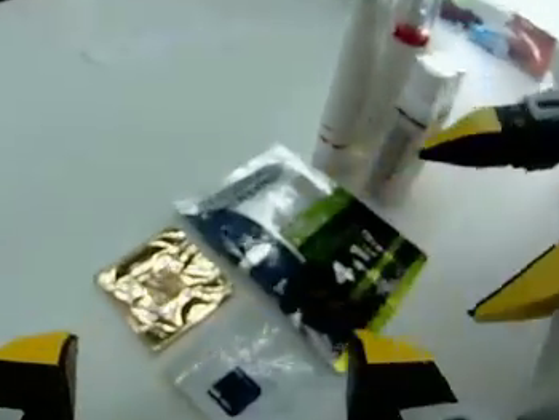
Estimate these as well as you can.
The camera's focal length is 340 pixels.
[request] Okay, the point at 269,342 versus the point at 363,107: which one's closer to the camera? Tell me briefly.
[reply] It's the point at 269,342.
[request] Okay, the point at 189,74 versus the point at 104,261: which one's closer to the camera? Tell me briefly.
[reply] It's the point at 104,261.
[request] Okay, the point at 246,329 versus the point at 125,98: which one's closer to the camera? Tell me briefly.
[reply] It's the point at 246,329.
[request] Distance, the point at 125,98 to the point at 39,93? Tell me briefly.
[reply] Best guess: 4.3 inches.
